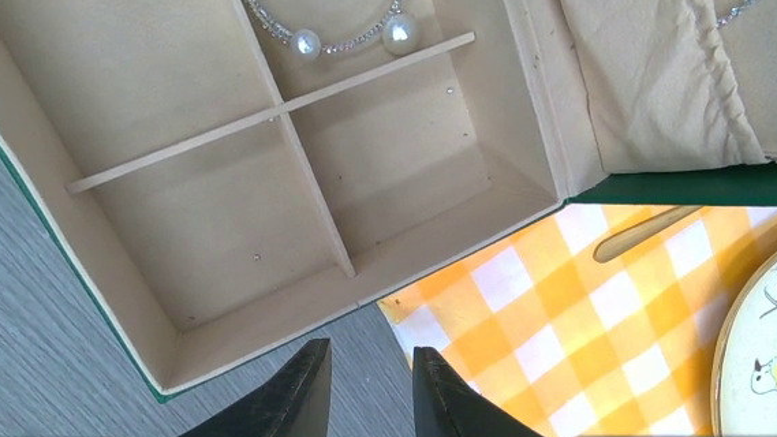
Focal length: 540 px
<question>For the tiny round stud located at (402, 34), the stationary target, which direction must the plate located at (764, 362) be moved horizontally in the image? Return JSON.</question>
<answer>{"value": "left"}</answer>
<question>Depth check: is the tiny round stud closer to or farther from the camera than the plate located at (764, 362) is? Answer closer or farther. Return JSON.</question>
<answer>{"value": "closer"}</answer>
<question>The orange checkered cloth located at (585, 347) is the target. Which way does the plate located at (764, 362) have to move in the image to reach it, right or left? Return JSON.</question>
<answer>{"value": "left"}</answer>
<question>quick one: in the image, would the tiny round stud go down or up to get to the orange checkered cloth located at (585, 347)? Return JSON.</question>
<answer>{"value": "down"}</answer>
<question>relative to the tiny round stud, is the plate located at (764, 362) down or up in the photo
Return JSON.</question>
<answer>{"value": "down"}</answer>
